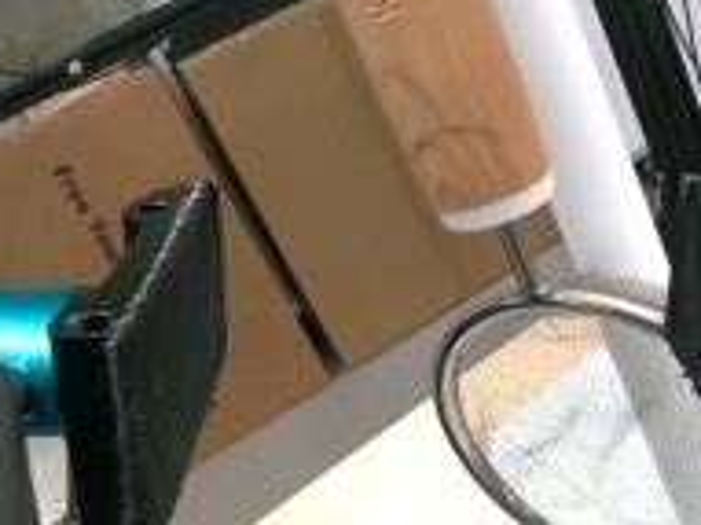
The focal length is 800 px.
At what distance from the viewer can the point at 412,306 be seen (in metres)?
2.163

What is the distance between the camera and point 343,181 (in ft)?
6.692

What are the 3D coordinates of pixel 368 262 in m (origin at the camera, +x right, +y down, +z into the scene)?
(0.050, -0.003, 2.112)

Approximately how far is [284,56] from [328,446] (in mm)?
942

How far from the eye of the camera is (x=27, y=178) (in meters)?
1.841

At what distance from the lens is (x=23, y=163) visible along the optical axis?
6.010 feet

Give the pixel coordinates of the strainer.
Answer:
(607, 453)

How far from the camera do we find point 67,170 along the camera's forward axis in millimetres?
1863

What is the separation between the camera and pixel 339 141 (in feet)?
6.595

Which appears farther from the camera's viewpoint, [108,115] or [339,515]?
[108,115]

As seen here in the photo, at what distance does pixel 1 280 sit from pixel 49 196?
0.735 ft

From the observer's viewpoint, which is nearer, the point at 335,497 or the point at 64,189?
the point at 335,497

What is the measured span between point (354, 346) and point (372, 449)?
1.504 m

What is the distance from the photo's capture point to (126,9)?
2.413 metres

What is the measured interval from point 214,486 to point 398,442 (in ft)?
4.820

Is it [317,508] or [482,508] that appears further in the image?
[317,508]

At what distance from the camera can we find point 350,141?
2017 millimetres

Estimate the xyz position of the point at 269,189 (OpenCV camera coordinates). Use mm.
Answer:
(-201, -187, 2002)
